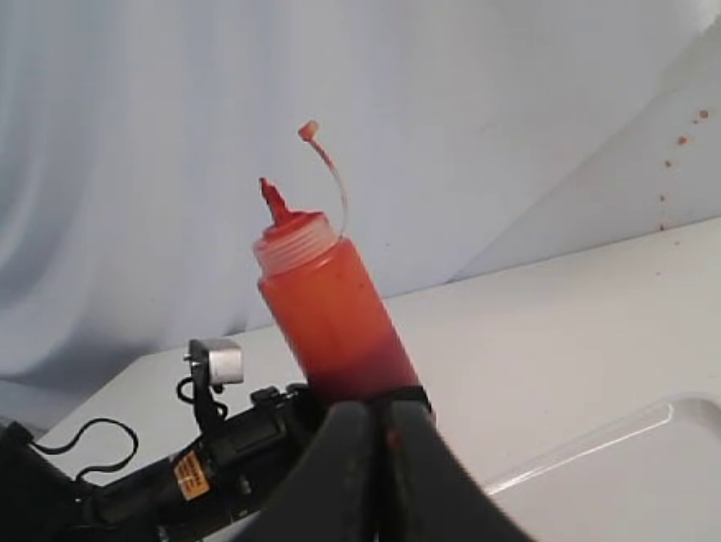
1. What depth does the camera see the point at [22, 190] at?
It's about 108.0 centimeters away.
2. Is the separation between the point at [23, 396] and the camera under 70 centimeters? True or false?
false
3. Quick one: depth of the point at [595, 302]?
Roughly 70.3 centimeters.
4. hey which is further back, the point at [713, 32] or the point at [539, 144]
I'd go with the point at [539, 144].
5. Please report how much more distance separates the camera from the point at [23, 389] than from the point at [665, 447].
by 84.2 centimeters
